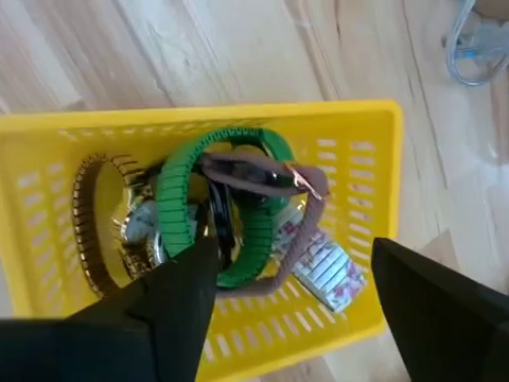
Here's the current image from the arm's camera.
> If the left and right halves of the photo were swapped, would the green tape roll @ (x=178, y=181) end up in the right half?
Yes
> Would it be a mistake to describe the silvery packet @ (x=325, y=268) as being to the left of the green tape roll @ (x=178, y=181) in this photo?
Yes
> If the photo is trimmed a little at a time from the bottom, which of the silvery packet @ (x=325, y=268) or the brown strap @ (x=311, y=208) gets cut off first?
The silvery packet
